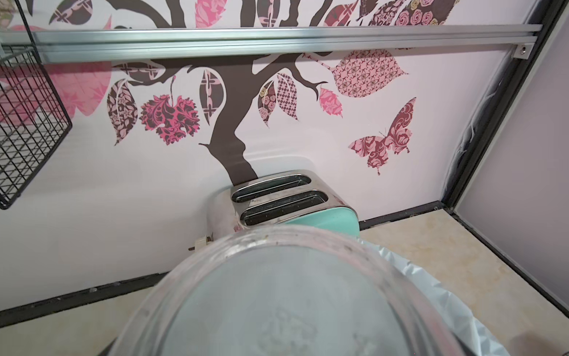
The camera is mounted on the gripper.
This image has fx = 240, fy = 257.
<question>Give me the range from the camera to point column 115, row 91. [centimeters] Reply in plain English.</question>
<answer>From where the picture was taken, point column 115, row 91 is about 33.2 cm away.</answer>
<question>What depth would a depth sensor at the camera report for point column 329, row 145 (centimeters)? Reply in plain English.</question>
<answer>The z-distance from the camera to point column 329, row 145 is 53.0 cm.</answer>
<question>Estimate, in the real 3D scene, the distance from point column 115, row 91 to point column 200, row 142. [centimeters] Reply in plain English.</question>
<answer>Measured in 3D, the distance from point column 115, row 91 to point column 200, row 142 is 13.7 cm.</answer>
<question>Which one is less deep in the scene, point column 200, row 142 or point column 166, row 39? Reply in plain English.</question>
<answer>Measured from the camera, the closer of point column 200, row 142 and point column 166, row 39 is point column 166, row 39.</answer>
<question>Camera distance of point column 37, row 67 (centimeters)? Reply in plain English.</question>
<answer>Relative to the camera, point column 37, row 67 sits at a depth of 26.9 cm.</answer>
